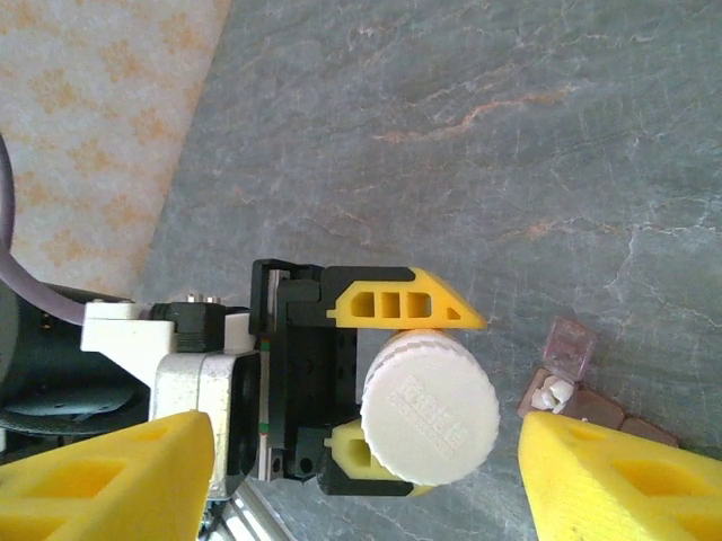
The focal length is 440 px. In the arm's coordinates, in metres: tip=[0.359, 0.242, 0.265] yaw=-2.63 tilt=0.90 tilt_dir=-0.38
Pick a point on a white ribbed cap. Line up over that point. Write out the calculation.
White ribbed cap: pixel (430, 406)
Spot straight below the gripper: (465, 411)
Offset right in the image ≈ -0.008 m
Offset up in the image ≈ 0.001 m
Image right, in the arm's axes = (cos(yaw), sin(yaw)) = (cos(-2.63), sin(-2.63)) = (-0.872, -0.490)
Image up, in the arm's axes = (-sin(yaw), cos(yaw)) = (0.490, -0.872)
Move = offset right * image right + offset up * image up = -0.008 * (-0.872, -0.490) + 0.001 * (0.490, -0.872) = (0.007, 0.003) m
Target = tip + move = (0.359, 0.242) + (0.007, 0.003) = (0.366, 0.245) m
Distance to move = sqrt(0.007^2 + 0.003^2) = 0.008 m
Lined up before moving (within 0.02 m)? 0.008 < 0.02, so yes
